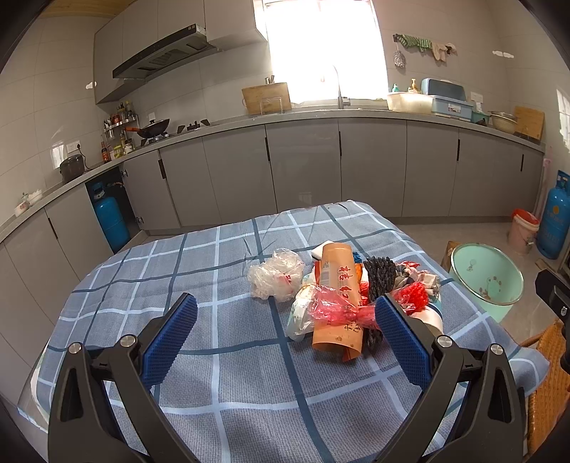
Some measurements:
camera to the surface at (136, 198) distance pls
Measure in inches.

Approximately 60.8 in

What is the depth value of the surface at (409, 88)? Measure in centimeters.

Approximately 122.2 cm

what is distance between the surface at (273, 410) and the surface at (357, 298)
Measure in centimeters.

Approximately 17.5 cm

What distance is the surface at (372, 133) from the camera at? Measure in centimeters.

Approximately 110.9 cm

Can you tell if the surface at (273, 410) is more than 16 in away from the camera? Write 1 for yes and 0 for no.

0

